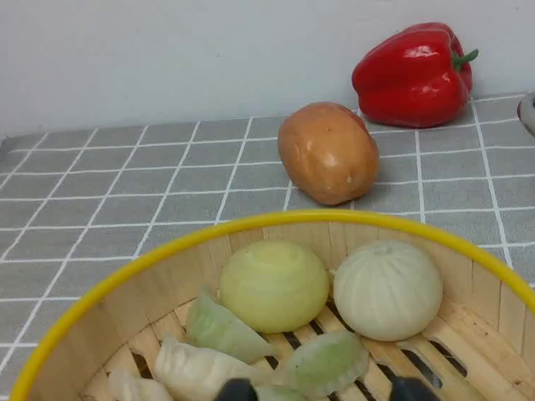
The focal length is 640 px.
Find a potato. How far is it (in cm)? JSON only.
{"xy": [326, 143], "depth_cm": 40.9}
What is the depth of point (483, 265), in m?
0.29
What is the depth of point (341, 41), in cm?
52.5
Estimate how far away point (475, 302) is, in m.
0.31
